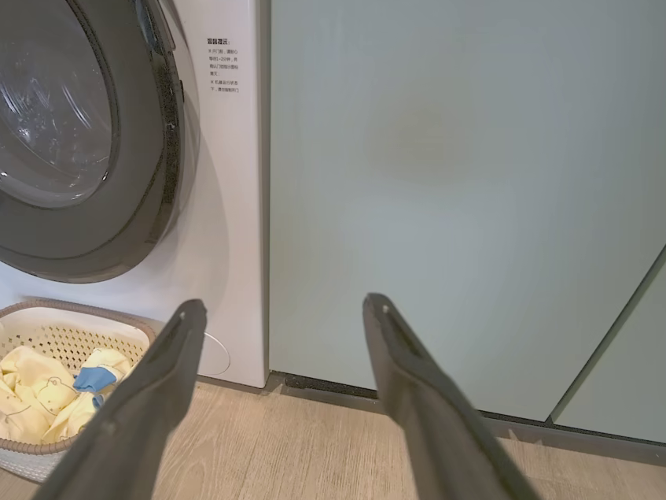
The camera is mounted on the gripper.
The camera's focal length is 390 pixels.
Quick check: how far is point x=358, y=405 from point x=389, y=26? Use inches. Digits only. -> 22.2
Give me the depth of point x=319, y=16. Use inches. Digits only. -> 13.4
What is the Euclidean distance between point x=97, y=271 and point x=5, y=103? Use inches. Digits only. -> 9.3
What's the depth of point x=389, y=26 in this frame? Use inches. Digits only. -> 13.3
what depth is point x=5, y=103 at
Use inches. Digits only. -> 17.0
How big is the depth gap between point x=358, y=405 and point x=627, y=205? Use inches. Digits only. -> 10.4
